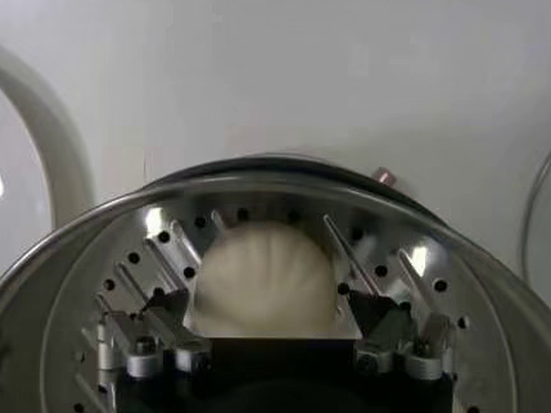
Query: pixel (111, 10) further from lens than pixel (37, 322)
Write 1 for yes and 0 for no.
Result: 1
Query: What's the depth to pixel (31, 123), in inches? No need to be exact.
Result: The camera is 15 inches from pixel (31, 123).
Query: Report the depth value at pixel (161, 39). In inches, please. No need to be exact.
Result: It's 14 inches away.
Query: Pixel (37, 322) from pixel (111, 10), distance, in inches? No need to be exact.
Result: My estimate is 10 inches.
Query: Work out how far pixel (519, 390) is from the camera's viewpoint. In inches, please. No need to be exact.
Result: Around 9 inches.
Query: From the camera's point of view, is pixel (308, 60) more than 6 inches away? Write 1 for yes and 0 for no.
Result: 1
